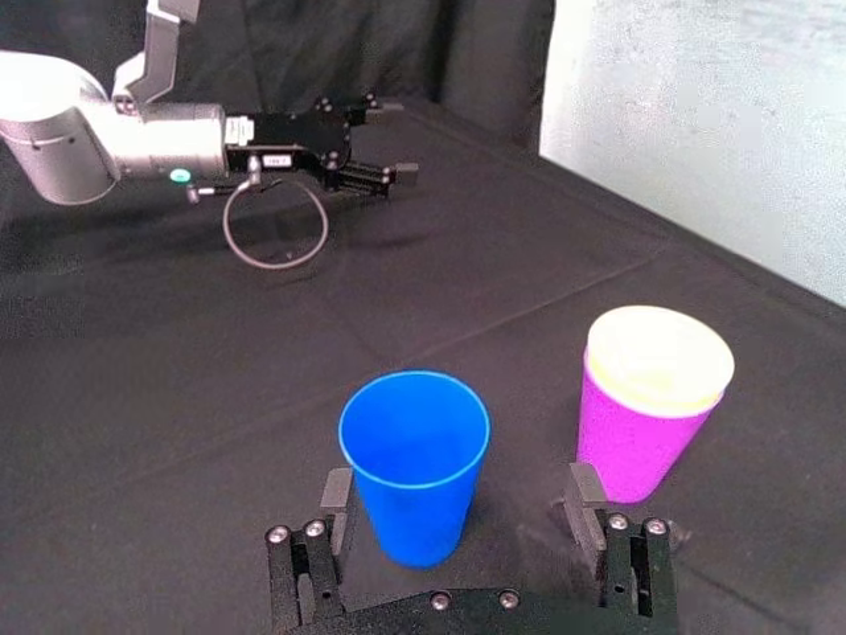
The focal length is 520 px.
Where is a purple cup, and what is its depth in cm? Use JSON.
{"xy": [647, 443], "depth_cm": 23.7}
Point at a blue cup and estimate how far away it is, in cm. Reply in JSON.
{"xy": [413, 463], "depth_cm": 27.8}
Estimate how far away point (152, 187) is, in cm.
60.1
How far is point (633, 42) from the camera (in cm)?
80.1
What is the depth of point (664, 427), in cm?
22.7
